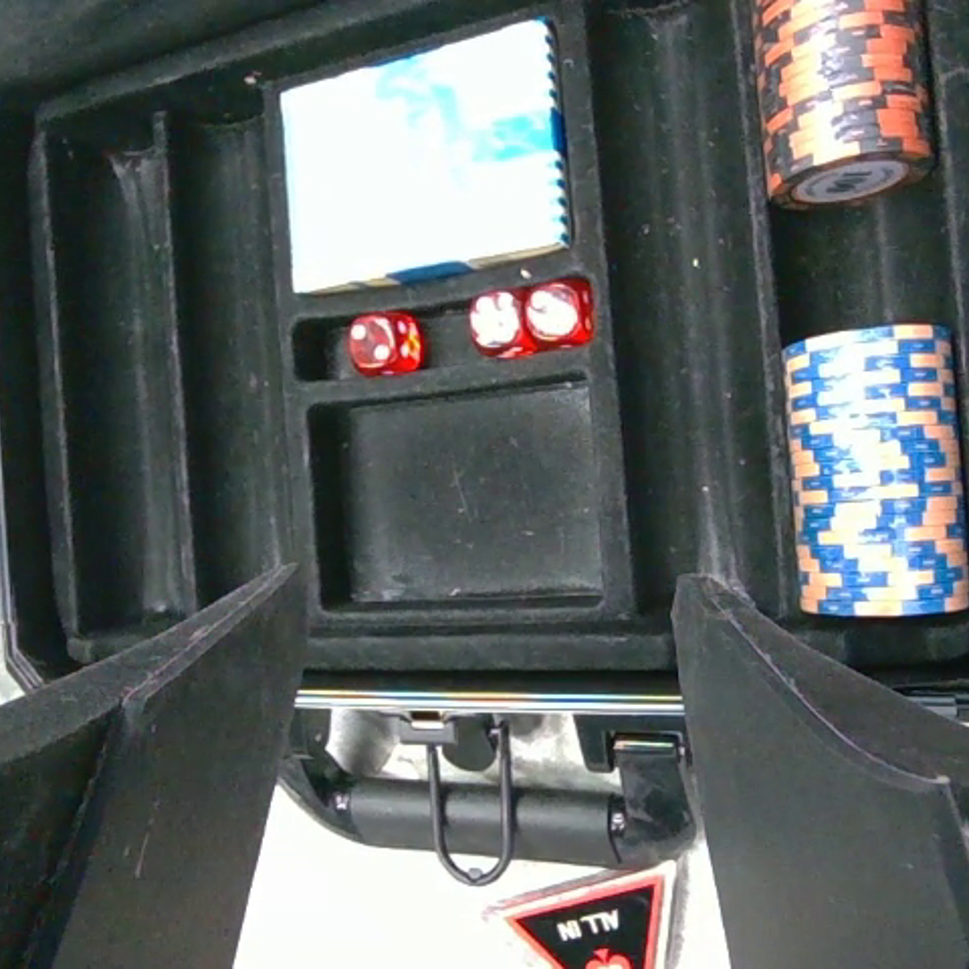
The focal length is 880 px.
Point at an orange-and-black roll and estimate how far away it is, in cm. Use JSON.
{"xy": [846, 105], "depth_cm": 20.2}
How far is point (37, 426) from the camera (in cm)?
30.6
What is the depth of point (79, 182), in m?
0.315
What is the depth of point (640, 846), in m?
0.251
